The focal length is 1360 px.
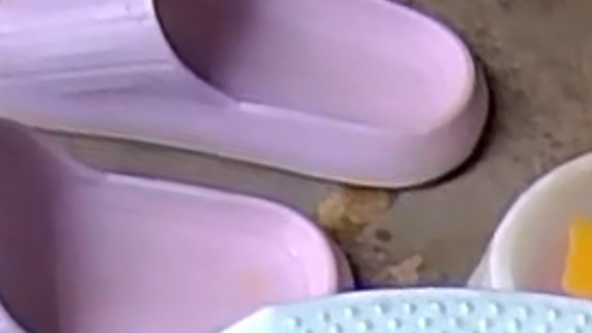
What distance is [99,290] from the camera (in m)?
0.528

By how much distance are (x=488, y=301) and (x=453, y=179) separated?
221 millimetres

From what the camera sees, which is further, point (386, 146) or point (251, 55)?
point (251, 55)

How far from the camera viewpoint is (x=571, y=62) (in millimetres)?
636

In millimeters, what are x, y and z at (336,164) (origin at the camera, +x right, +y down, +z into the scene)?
(17, -1, 579)

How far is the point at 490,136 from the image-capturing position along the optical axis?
1.967ft

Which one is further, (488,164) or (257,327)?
(488,164)

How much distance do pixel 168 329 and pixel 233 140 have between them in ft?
0.311

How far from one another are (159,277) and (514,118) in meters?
0.182

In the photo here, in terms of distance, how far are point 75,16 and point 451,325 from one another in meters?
0.261

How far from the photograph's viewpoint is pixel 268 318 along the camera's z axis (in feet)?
1.194

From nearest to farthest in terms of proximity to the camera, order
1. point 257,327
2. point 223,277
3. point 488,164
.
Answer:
point 257,327
point 223,277
point 488,164

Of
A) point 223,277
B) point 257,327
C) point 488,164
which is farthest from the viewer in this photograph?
point 488,164

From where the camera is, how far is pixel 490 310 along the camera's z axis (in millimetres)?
364

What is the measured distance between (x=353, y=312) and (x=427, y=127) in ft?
0.724

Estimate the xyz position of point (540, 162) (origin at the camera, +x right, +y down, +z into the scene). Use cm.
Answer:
(10.8, -0.2, 59.9)

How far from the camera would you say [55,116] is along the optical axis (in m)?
0.587

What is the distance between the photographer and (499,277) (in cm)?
50.7

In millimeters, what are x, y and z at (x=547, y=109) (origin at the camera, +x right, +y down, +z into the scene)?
(113, -25, 613)

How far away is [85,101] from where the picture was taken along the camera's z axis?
57.8 centimetres

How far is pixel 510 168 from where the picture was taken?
1.955ft

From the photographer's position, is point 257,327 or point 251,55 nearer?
point 257,327

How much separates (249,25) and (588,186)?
186 millimetres
